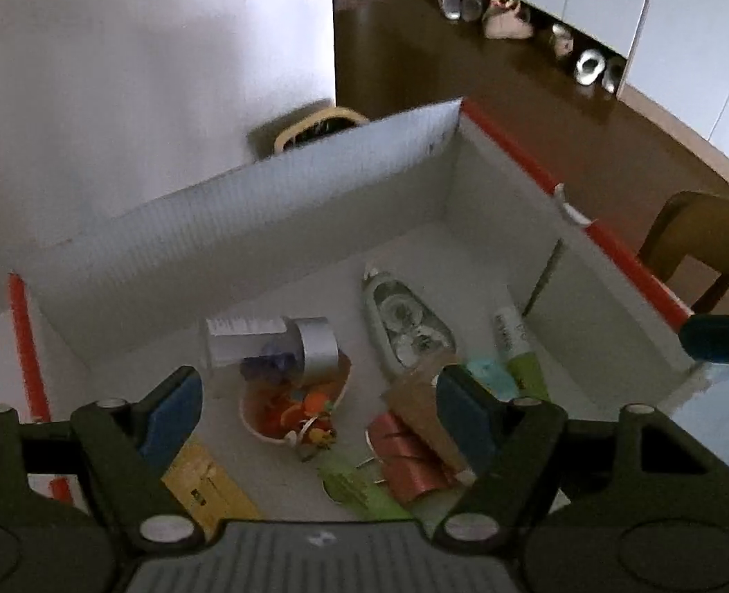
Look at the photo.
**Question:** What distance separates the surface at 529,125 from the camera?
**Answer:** 166.1 cm

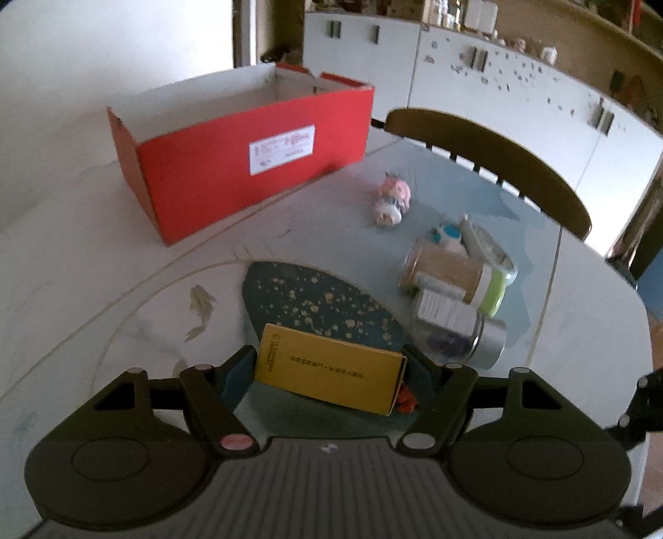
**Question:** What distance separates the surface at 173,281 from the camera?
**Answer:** 24.0 cm

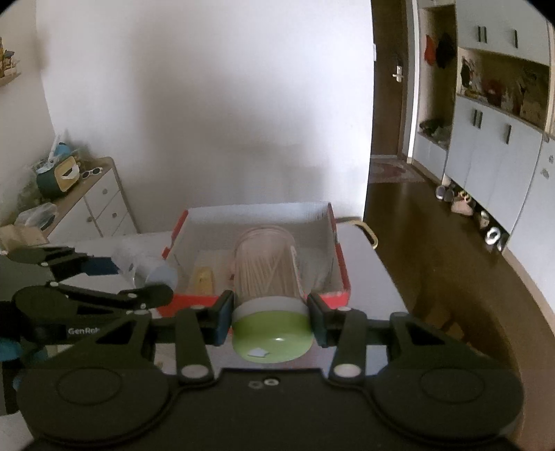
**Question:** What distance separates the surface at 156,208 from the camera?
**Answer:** 128.3 cm

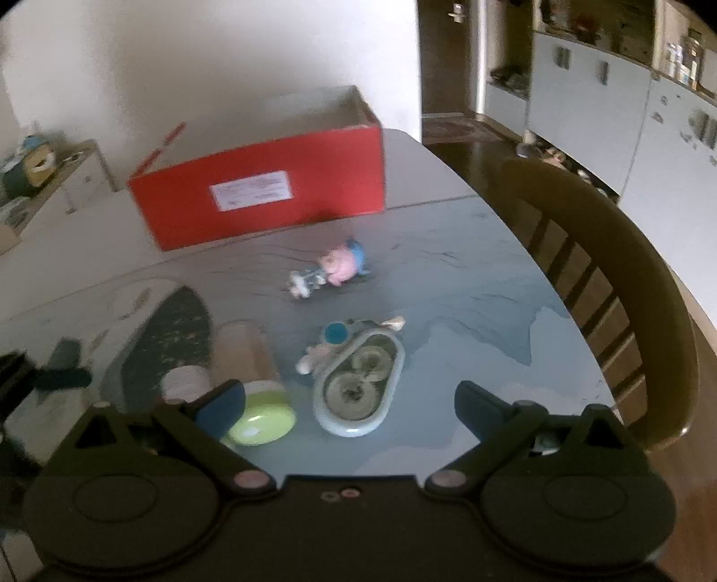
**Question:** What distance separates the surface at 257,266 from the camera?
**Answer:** 32.6 cm

